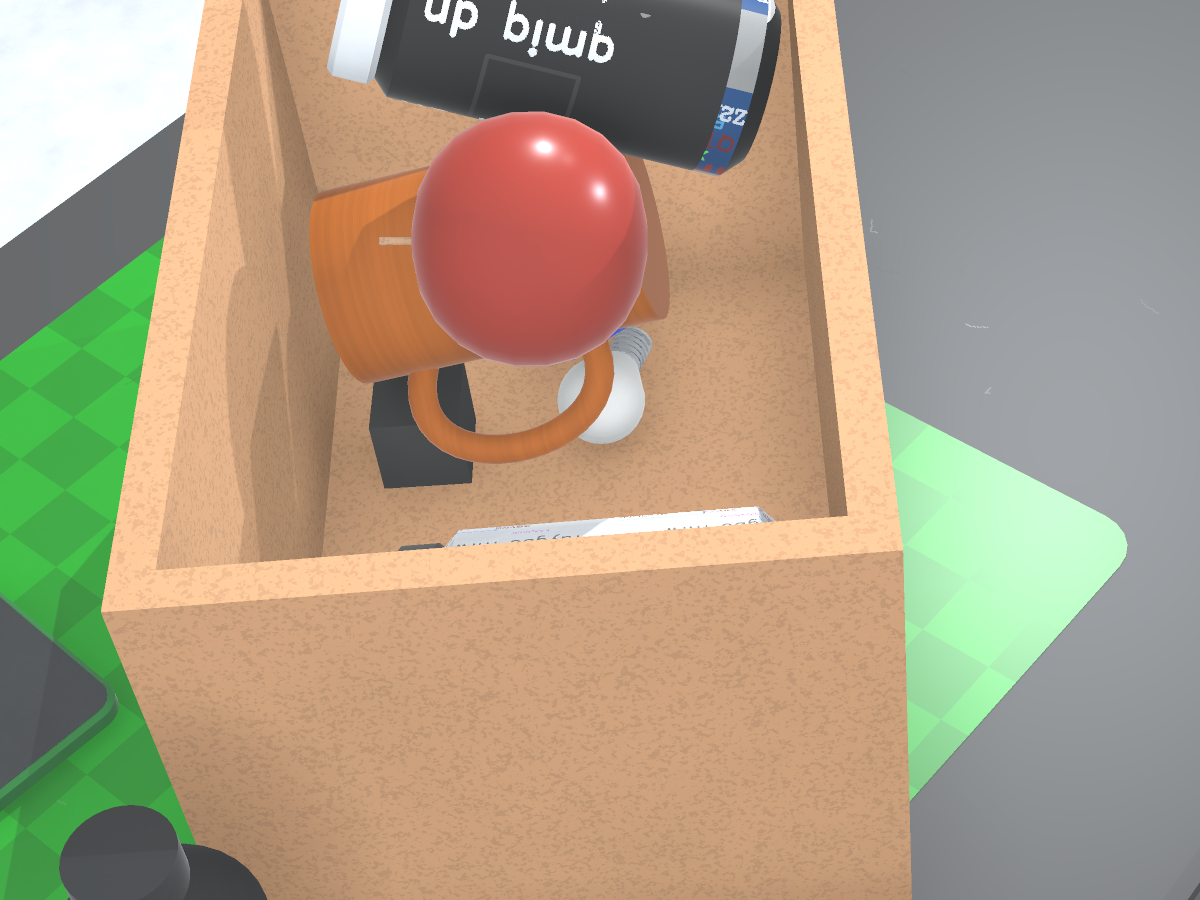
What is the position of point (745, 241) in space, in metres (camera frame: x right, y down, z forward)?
(0.054, -0.078, 0.898)

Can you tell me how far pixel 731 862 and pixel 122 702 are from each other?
0.229 meters

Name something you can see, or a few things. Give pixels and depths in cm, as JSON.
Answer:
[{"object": "bulb", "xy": [623, 391], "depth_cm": 83.2}]

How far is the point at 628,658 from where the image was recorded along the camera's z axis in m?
0.617

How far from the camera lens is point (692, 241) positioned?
0.898 m

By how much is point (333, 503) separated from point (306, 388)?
45mm

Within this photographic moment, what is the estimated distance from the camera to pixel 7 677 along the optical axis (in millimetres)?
802

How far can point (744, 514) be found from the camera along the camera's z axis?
2.347 feet

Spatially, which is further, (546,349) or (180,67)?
(180,67)

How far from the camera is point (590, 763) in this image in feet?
2.134

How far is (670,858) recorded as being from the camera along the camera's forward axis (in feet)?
2.245

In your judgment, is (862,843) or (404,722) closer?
(404,722)

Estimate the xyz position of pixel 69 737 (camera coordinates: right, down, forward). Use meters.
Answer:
(-0.173, 0.094, 0.782)

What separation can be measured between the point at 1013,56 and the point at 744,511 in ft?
1.116

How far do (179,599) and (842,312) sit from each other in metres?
0.191

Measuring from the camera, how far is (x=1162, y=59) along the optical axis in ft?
3.173

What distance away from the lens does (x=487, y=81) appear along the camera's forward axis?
0.733 meters
